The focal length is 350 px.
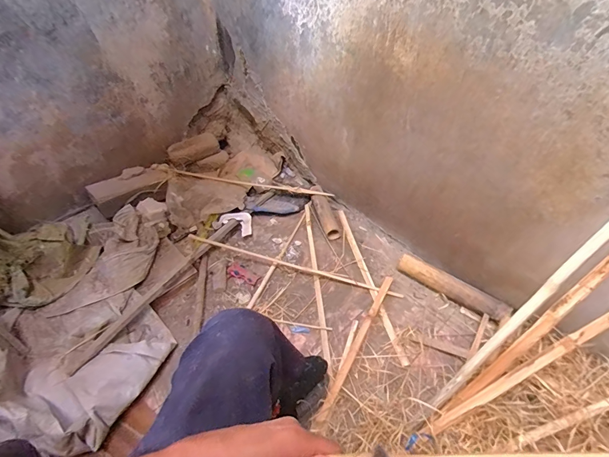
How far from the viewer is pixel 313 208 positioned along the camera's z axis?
4.451ft

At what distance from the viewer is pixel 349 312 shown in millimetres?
1100

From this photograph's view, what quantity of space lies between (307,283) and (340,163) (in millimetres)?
437

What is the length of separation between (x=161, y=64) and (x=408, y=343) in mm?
1286

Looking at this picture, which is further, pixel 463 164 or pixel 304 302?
pixel 304 302

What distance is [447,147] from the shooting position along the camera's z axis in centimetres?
88.6

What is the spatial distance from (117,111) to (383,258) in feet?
3.669

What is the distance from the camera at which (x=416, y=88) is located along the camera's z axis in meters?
0.858

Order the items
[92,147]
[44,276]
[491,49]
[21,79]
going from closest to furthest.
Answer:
[491,49] < [21,79] < [44,276] < [92,147]

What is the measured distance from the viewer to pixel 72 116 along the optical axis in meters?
1.232

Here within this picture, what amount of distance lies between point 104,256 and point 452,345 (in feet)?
3.691

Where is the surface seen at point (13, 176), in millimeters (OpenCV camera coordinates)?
(-1021, -182, 1237)

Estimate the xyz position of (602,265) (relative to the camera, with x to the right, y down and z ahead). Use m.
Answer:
(0.600, 0.075, 0.709)

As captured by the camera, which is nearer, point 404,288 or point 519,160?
point 519,160

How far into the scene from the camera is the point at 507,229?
89.0 cm

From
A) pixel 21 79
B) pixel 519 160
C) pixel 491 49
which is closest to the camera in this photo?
pixel 491 49

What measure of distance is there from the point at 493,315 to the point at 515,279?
12.0 centimetres

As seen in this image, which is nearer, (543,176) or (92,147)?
(543,176)

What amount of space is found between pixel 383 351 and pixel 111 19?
1331 millimetres

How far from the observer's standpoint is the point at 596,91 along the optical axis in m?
0.610

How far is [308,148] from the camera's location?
1334mm

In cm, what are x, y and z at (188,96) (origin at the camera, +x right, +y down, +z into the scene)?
(-47.3, -53.8, 143.1)

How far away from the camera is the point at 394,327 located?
1.050 metres
